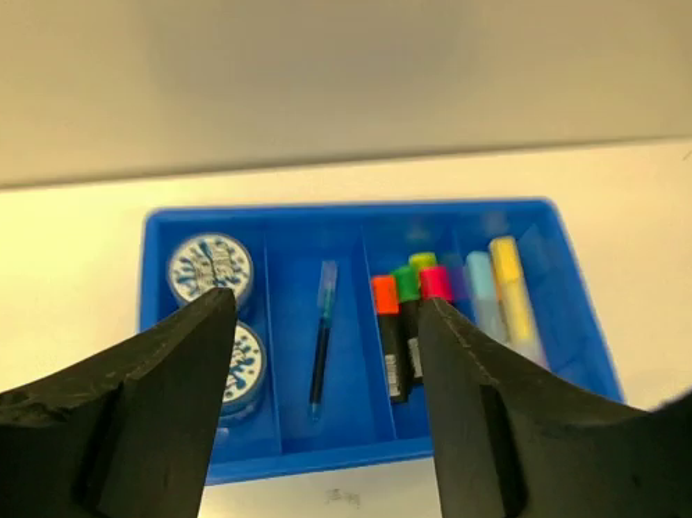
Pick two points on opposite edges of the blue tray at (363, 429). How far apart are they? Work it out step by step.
Physical size ≈ 19.5 cm
Edge pixels: (360, 206), (392, 459)
Apparent size = √((392 − 360)² + (459 − 206)²) = 255 px
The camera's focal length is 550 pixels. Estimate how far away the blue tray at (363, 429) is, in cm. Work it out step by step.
Distance from the camera = focal length × physical size / apparent size = 550 × 19.5 / 255 = 42.1 cm
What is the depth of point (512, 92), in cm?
52.2
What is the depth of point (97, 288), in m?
0.467
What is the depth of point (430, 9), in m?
0.408
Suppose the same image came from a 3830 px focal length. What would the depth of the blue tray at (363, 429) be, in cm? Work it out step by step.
Distance from the camera = focal length × physical size / apparent size = 3830 × 19.5 / 255 = 292.9 cm
